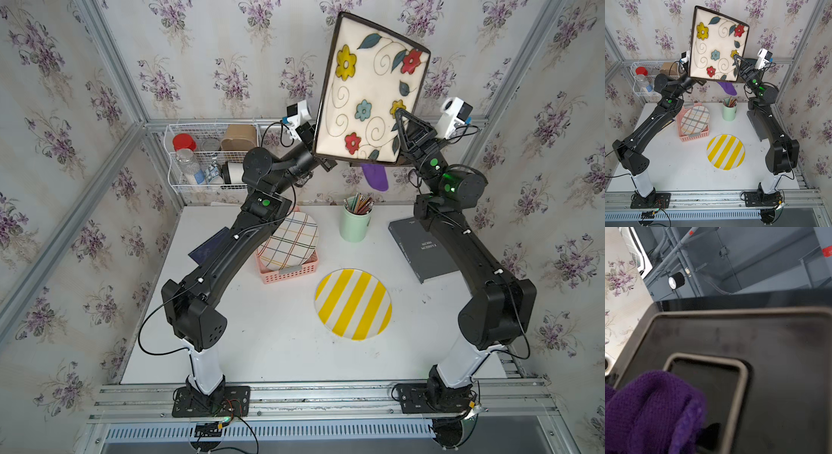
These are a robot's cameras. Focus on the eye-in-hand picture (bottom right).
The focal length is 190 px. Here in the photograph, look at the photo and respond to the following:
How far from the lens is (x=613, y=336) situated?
0.61 meters

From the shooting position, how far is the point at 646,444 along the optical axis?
70 mm

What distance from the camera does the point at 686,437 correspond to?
7.2 cm

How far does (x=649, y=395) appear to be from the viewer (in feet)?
0.27

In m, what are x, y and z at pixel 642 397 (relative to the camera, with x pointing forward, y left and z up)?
(0.080, 0.033, -0.024)

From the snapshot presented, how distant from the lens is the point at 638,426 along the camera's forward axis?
0.07m

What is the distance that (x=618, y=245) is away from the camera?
2.088ft

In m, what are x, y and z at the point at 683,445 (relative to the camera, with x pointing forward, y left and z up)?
(0.073, 0.013, -0.037)

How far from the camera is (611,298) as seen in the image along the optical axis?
2.001 ft

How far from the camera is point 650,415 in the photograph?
0.08m

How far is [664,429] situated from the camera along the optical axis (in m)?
0.07

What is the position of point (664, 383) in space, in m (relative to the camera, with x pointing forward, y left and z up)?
(0.085, 0.025, -0.018)
